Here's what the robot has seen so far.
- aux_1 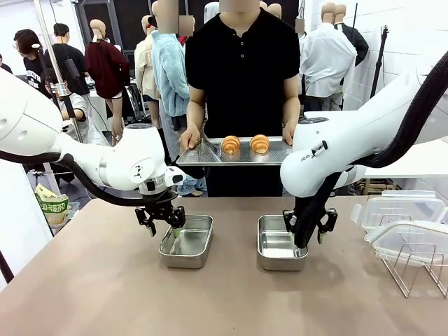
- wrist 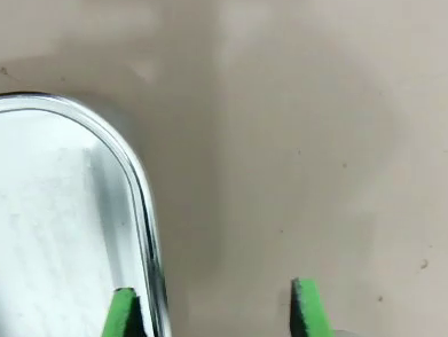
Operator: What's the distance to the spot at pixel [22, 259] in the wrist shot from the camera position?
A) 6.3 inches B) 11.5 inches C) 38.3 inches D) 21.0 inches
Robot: A)
